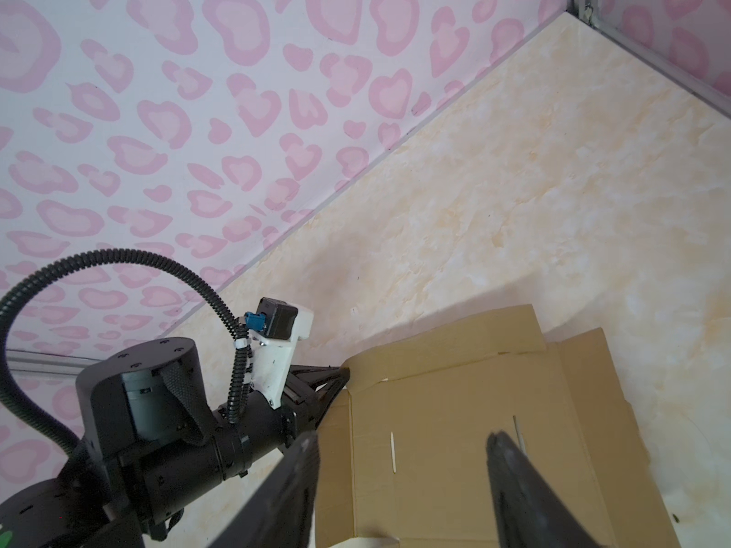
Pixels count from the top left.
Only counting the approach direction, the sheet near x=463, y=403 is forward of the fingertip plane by 0.180 metres.
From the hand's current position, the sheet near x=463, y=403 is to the right.
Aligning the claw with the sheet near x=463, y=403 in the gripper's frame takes 0.072 metres to the right and 0.182 metres down.
